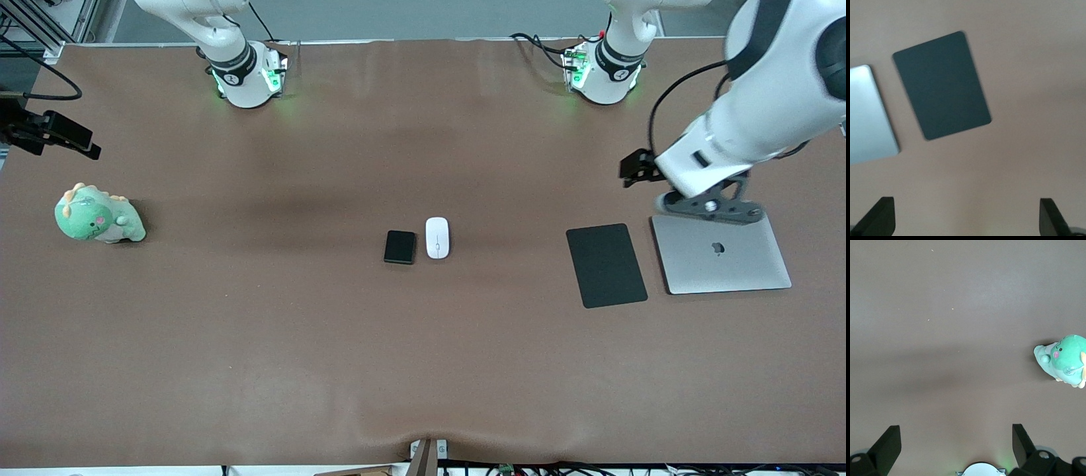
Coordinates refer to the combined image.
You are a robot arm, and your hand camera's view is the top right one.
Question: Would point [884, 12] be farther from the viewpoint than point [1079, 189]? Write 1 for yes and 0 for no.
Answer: 0

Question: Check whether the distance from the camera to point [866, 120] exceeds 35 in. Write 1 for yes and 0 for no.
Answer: 0

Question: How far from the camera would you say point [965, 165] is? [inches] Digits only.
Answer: 23.5

